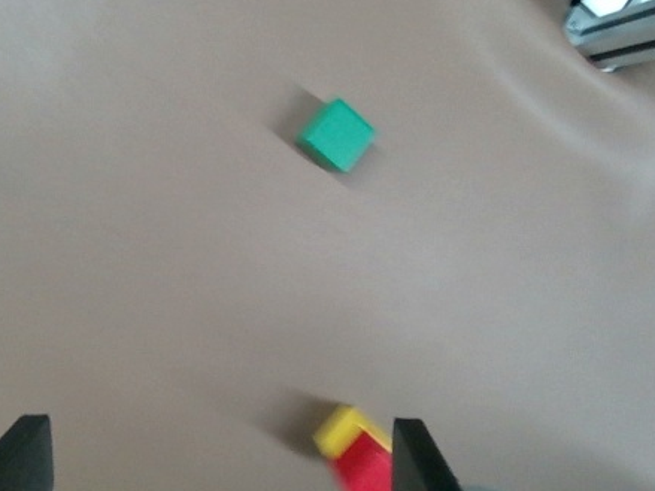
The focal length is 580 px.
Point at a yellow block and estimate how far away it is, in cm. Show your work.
Pixel: (346, 423)
Opposite edges: (336, 458), (370, 421)
Apparent span = sqrt((370 - 336)^2 + (458 - 421)^2) = 50 px
Real span: about 5.0 cm
Depth = focal length * real span / apparent span = 580 * 5.0 / 50 = 58.0 cm
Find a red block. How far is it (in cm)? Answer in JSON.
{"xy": [363, 467], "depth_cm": 53.3}
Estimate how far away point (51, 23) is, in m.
0.518
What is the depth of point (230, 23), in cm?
53.9
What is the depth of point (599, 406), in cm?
64.2
